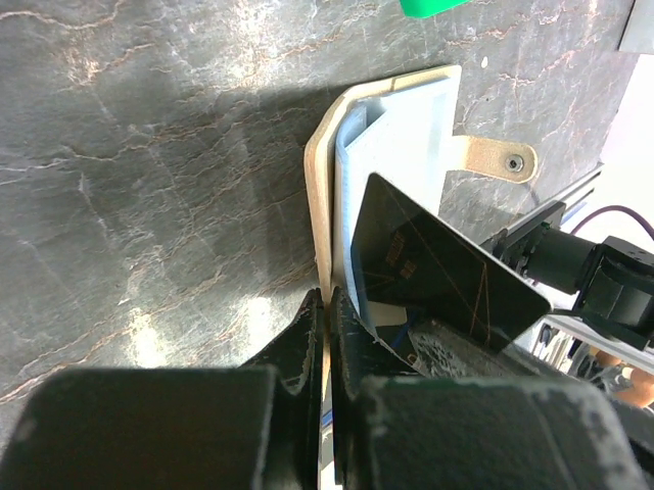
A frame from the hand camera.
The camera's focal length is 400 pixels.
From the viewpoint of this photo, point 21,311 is 108 mm away.
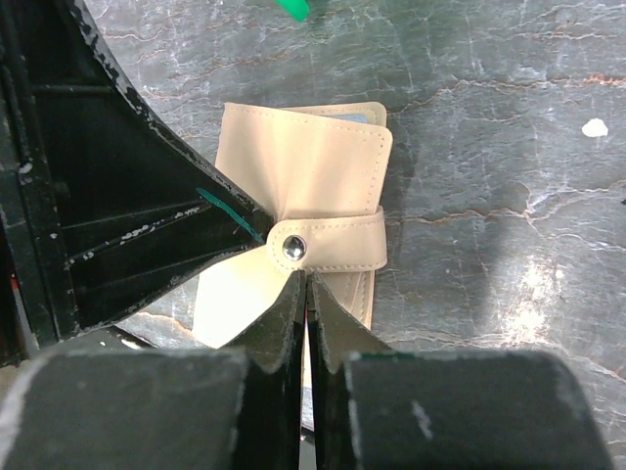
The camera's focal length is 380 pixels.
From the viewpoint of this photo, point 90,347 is 226 mm away.
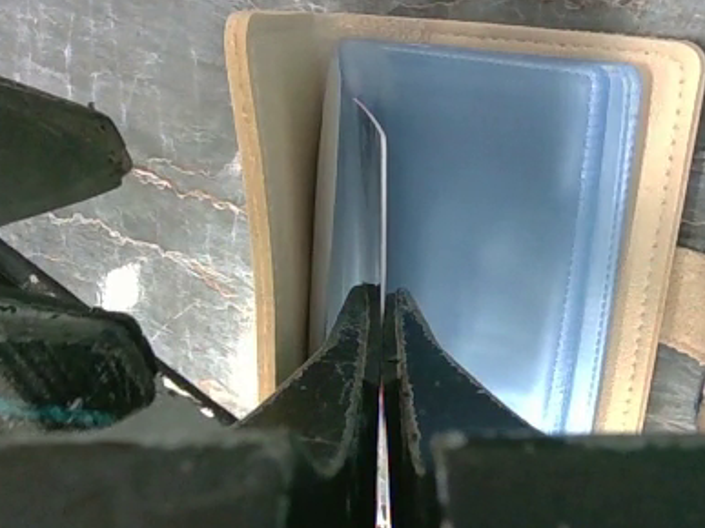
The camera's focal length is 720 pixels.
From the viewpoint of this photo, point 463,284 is 162 mm away.
